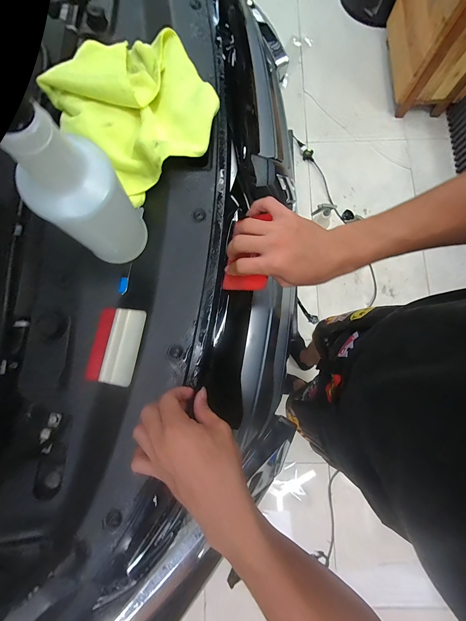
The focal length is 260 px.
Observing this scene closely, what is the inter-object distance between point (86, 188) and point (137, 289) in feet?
0.51

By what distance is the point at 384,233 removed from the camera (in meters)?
0.29

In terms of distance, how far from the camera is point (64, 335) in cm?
37.0

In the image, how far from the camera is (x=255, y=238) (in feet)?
1.02

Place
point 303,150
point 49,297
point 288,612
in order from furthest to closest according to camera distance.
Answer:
point 303,150 > point 49,297 > point 288,612

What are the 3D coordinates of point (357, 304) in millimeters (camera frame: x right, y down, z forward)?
(643, -33, 1343)

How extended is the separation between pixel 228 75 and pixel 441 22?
147.1cm

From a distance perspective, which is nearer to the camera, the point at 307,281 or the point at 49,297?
the point at 307,281

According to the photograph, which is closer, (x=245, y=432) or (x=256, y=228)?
(x=256, y=228)

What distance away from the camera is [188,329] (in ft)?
1.17

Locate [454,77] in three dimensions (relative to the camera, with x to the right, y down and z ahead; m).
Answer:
(1.173, -1.234, 1.374)

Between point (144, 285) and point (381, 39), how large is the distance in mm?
2383

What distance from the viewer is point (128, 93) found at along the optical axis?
37.9 centimetres

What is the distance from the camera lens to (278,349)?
0.48 meters

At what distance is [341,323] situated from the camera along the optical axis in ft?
2.12

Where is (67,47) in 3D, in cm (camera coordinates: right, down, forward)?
(-29.3, -46.5, 45.9)

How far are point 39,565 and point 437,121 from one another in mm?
2486

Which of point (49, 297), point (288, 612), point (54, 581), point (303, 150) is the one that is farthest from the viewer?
point (303, 150)

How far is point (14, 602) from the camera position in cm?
27.3

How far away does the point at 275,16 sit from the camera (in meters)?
1.77

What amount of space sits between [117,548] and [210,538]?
5.63 inches

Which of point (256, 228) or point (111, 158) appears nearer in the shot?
point (256, 228)

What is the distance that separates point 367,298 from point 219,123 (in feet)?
3.90
